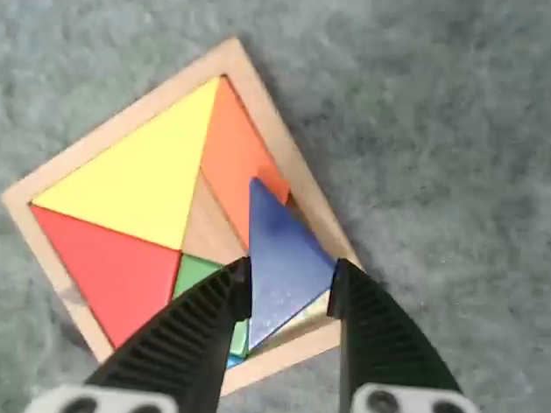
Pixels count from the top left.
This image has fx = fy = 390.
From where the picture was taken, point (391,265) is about 153mm away.
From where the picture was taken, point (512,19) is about 130mm away.
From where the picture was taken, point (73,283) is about 173mm away.
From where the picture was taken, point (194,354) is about 87mm away.
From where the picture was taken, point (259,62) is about 152mm away.
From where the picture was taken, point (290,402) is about 171mm away.
